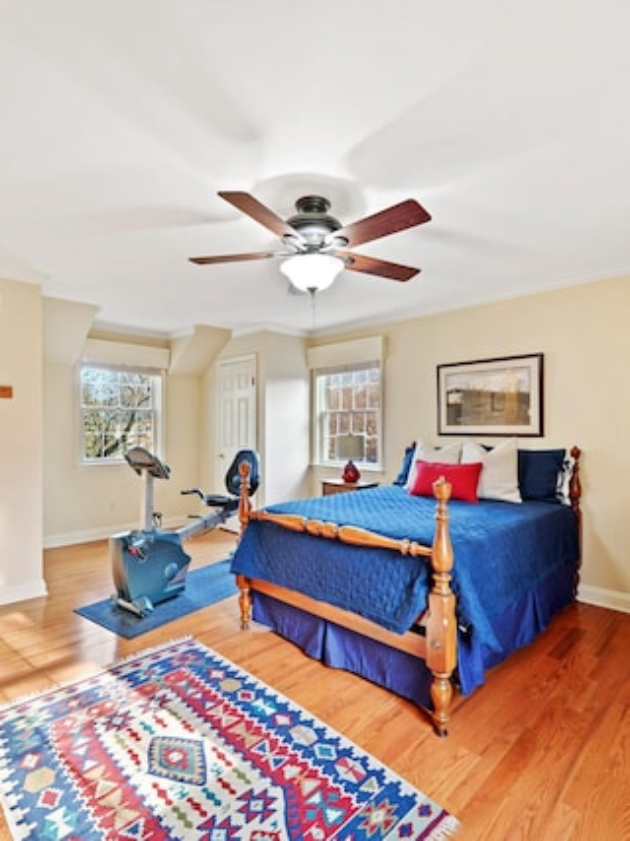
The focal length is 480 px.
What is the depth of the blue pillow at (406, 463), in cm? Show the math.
Edges: (414, 441), (399, 486)
Physical size: about 42.4 cm
Apparent size = sqrt((414 - 399)^2 + (486 - 441)^2) = 47 px
Distance from the camera = focal length * physical size / apparent size = 480 * 42.4 / 47 = 433.0 cm
